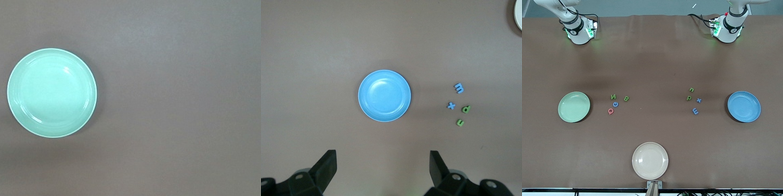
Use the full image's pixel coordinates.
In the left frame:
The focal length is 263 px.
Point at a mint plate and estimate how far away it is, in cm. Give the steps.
Location: (51, 94)
Edges: (7, 93), (96, 93)
Size in pixels = 96 − 7 = 89 px
Physical size ≈ 19.9 cm
Depth = focal length × physical size ÷ size in pixels = 263 × 19.9 ÷ 89 = 58.8 cm
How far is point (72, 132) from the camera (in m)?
0.590
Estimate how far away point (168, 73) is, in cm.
59.1
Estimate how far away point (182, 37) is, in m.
0.578
